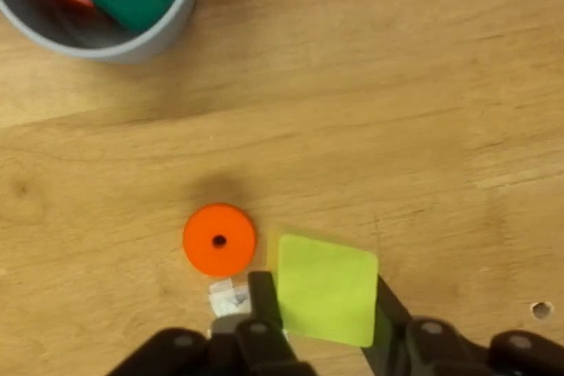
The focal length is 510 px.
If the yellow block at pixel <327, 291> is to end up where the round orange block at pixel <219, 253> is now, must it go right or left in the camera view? left
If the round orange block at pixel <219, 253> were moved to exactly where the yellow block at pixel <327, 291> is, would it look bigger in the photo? yes
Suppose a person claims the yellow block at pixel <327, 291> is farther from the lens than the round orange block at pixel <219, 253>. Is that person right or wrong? wrong
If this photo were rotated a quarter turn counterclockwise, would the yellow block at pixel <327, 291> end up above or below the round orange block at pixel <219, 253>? above
